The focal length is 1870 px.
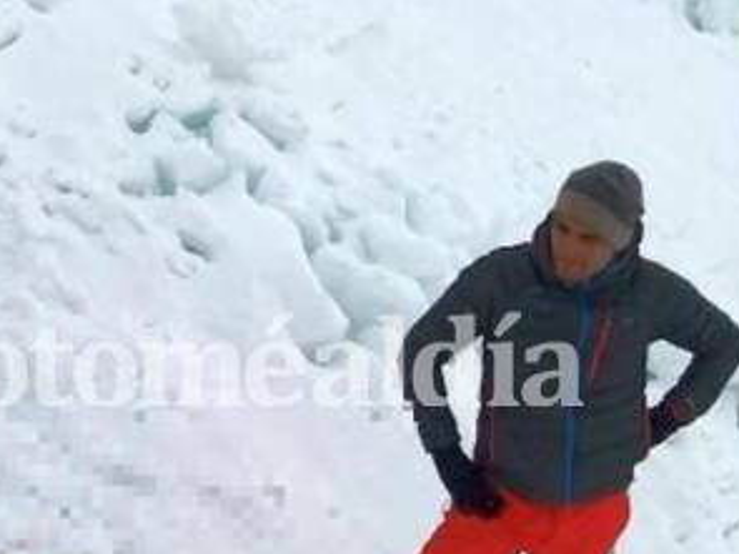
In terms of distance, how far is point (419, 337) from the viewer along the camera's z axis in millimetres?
4250

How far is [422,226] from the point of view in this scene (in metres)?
6.15

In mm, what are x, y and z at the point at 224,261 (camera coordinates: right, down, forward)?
(-438, -46, 5658)

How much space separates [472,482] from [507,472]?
0.34 ft

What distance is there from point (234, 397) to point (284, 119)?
3.93 ft

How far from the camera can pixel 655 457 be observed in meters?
5.76

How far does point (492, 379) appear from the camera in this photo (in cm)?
421

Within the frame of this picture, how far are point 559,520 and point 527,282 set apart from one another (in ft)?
1.77

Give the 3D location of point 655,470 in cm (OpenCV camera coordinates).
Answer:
(85, 58, 572)

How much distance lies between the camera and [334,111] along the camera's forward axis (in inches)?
255

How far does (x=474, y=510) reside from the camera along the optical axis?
4.17 metres

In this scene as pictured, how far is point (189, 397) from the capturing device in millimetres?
5260

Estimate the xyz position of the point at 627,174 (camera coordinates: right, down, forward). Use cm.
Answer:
(53, -21, 395)

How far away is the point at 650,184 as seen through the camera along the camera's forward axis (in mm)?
7312

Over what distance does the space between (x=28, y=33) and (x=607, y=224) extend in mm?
2756

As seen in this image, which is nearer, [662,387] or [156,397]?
[156,397]

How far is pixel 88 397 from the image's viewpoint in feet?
16.8

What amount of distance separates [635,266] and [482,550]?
72 cm

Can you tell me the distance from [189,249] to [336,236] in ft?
1.70
